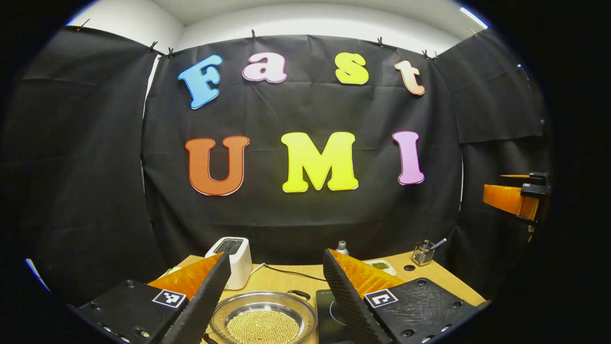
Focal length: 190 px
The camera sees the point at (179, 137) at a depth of 67.2 centimetres.
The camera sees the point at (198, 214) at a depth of 68.8 centimetres.
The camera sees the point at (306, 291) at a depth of 50.5 centimetres.
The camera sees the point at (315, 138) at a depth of 74.3 centimetres.
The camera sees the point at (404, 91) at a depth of 76.8 centimetres.
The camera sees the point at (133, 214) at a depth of 54.2 centimetres.
